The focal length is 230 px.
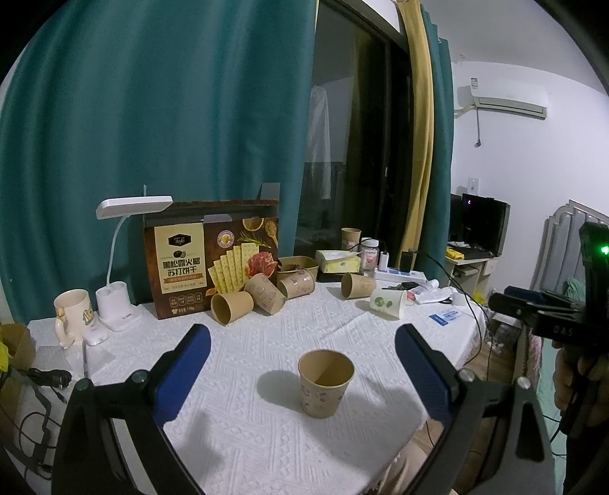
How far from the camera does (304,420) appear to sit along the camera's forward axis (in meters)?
0.27

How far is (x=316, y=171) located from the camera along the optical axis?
5.005 feet

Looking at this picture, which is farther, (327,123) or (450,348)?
(327,123)

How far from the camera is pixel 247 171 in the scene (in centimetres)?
62.5

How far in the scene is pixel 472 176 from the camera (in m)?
1.66

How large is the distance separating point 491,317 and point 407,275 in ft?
5.39

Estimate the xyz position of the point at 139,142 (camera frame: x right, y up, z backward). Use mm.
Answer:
(-385, 280, -408)

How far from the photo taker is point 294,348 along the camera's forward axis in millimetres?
433

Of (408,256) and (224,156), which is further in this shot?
(408,256)

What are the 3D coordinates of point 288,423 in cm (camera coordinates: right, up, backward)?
(-1.8, -22.5, -26.6)

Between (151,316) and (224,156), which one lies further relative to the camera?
(224,156)

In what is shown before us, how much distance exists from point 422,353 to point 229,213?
495 millimetres

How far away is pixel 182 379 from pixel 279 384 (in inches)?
11.93

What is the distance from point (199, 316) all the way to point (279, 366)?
9.57 inches

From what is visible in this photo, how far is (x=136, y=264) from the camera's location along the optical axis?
0.51 metres

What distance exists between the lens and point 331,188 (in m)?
1.52

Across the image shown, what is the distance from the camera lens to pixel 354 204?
1.42 metres

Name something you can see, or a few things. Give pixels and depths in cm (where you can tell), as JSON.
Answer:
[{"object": "cracker box", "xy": [213, 262], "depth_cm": 51.2}, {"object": "brown tray", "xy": [299, 264]}]
